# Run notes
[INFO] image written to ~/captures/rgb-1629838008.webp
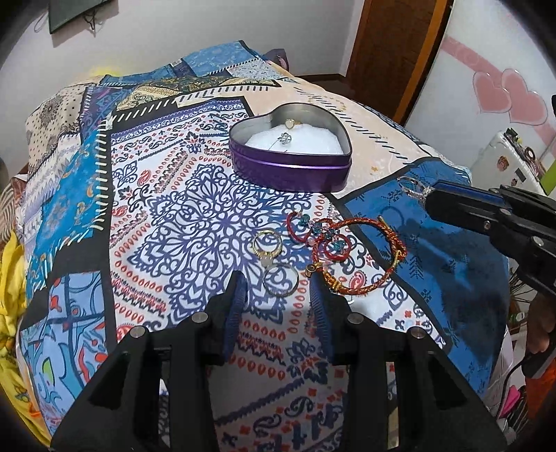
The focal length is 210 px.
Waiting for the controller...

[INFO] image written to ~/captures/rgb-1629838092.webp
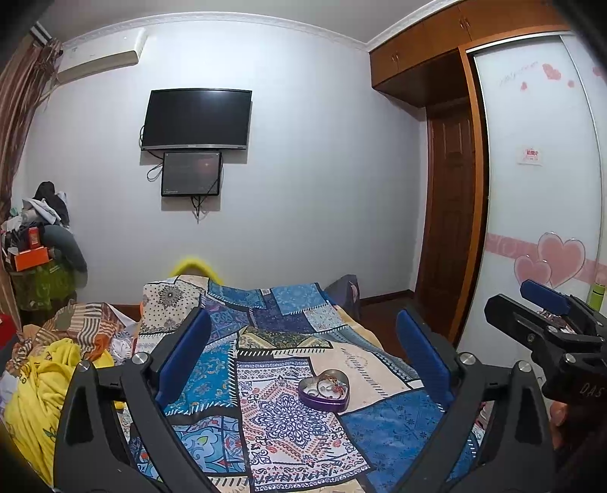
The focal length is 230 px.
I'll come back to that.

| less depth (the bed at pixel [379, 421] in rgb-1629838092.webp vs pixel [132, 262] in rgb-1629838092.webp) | the bed at pixel [379, 421] in rgb-1629838092.webp |
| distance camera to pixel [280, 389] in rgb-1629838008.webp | 3 in |
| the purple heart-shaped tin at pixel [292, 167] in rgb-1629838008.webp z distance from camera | 6 in |
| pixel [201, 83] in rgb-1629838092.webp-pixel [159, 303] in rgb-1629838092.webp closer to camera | pixel [159, 303] in rgb-1629838092.webp |
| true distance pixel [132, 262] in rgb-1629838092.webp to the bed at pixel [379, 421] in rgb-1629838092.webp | 66 in |
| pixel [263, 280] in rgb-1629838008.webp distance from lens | 5 in |
